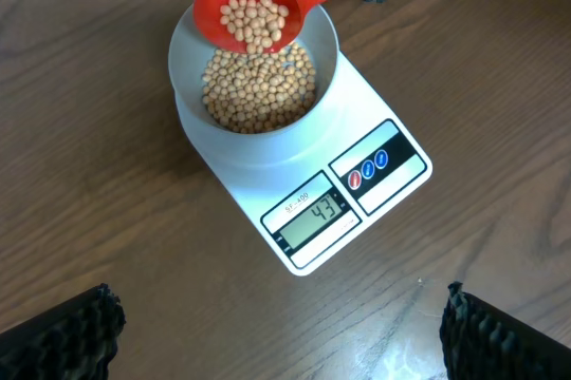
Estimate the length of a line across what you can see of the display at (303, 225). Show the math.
Physical size ≈ 5.2 cm
Edges: (286, 240), (335, 201)
Size in the image = sqrt((335 - 286)^2 + (240 - 201)^2) = 63 px
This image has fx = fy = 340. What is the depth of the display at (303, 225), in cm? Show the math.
Distance = focal length * physical size / size in the image = 340 * 5.2 / 63 = 28.1 cm
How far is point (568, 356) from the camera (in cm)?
6.2
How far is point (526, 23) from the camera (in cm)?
32.2
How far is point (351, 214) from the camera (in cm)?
28.6
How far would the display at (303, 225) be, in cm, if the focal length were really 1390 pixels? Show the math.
Distance = focal length * physical size / size in the image = 1390 * 5.2 / 63 = 114.7 cm
